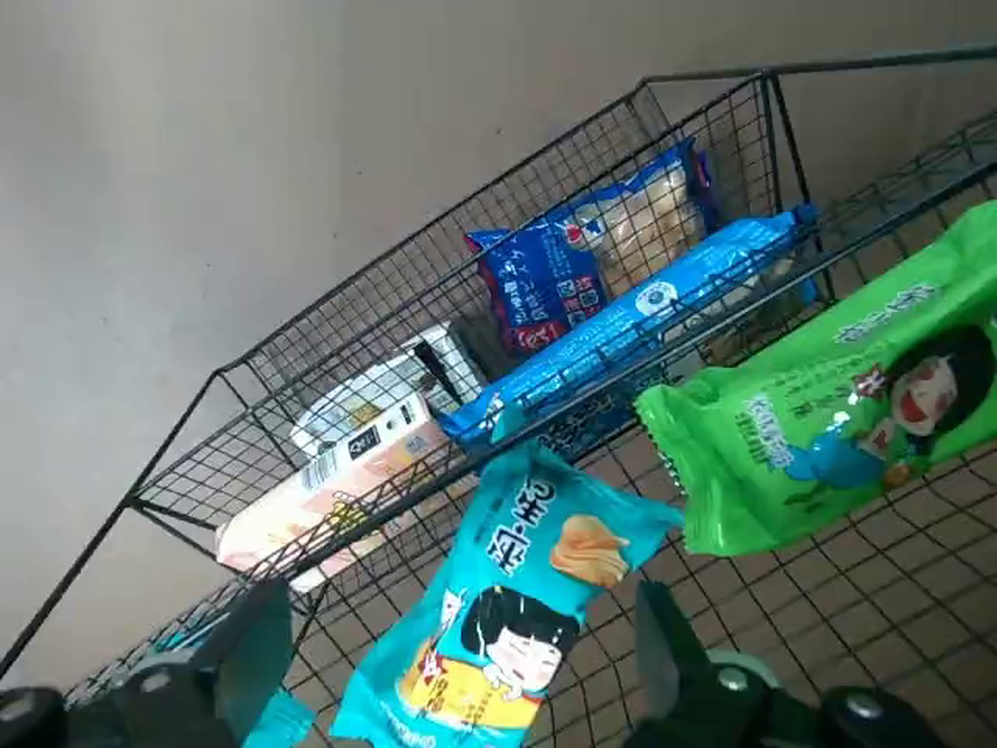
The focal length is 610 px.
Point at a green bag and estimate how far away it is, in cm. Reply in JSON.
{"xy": [840, 407], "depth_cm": 14.0}
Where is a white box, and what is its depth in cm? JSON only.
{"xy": [365, 430], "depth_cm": 35.3}
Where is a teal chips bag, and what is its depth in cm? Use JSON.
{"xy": [499, 600], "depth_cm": 15.3}
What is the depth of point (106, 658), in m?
0.609
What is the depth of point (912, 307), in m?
0.147
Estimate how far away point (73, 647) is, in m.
0.607
